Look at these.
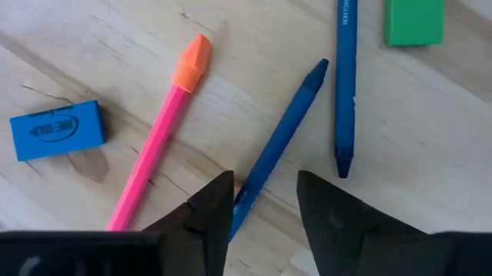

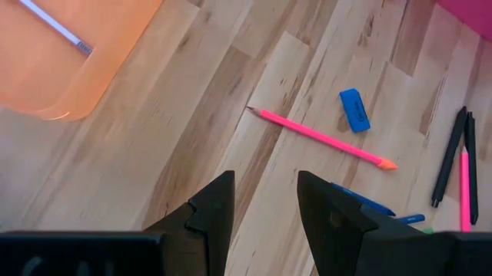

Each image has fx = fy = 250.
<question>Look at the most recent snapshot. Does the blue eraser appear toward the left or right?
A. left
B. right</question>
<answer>B.</answer>
